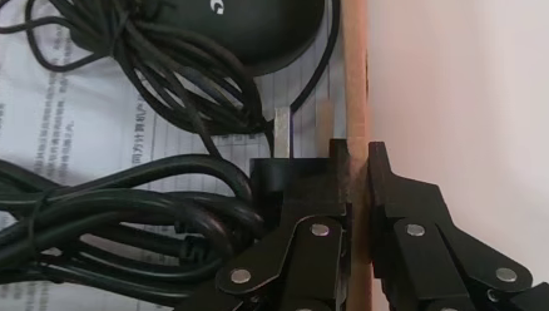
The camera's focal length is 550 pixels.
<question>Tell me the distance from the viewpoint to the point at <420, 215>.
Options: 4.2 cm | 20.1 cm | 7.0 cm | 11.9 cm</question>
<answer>11.9 cm</answer>
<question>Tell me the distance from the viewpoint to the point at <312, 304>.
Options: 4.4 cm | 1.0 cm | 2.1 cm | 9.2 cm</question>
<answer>9.2 cm</answer>
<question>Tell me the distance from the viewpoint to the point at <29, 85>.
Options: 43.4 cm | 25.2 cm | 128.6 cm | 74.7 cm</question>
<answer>25.2 cm</answer>
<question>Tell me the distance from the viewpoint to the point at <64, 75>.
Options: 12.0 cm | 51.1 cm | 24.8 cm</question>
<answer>24.8 cm</answer>
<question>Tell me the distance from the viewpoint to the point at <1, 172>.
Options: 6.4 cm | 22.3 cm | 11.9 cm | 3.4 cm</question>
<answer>22.3 cm</answer>
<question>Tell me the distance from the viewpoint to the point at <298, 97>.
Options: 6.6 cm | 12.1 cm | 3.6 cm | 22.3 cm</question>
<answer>22.3 cm</answer>
